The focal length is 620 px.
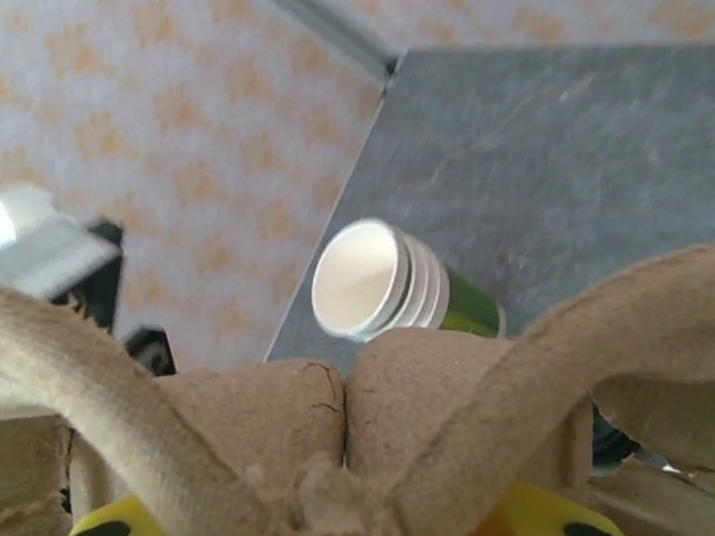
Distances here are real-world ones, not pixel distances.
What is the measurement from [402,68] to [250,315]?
384mm

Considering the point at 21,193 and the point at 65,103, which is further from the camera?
the point at 65,103

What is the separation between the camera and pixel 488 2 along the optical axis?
0.58 meters

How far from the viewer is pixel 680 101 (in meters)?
0.49

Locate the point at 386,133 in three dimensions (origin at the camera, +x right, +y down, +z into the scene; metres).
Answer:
(0.036, -0.167, 0.757)

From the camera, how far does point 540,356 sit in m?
0.06

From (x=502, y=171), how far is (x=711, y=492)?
52.9cm

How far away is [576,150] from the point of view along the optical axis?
54.9 centimetres

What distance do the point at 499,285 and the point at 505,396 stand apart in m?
0.51

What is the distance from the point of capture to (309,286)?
2.534 feet

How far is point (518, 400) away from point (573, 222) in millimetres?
499

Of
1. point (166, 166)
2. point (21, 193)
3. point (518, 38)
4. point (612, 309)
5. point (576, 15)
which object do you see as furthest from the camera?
point (166, 166)

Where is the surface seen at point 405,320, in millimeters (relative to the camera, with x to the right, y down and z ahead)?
(35, 37, 450)

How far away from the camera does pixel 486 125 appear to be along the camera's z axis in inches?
25.13

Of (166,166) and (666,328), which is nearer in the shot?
(666,328)

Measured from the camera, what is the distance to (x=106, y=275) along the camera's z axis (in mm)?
175

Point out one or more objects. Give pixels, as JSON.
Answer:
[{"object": "carrier", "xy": [307, 432]}]

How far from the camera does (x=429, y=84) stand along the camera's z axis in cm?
72.8
